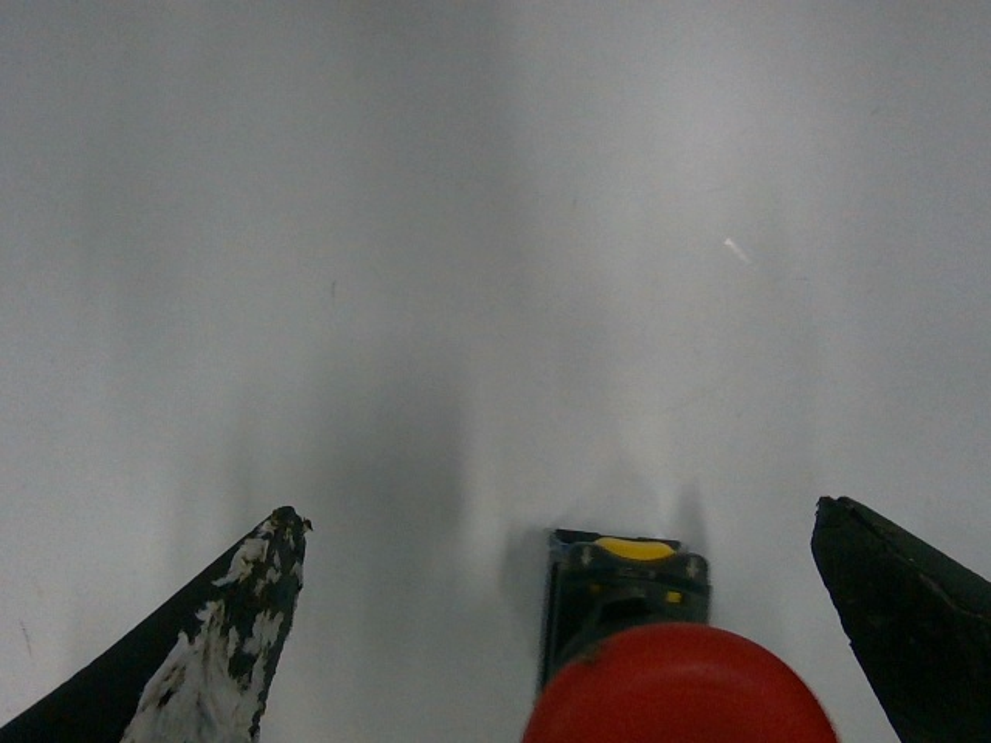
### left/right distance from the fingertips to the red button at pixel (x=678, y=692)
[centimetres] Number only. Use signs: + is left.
-0.9

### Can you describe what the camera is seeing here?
The camera looks down at a plain, pale surface with a few small marks on it. At the bottom is a rounded red object in front of a small black item with yellow details. A dark gripper finger reaches in from each side, and the left one has patchy white wear.

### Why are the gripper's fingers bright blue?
They aren't blue; they're dark, nearly black.

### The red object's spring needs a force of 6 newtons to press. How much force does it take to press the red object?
6 newtons.

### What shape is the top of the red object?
Rounded, like a dome.

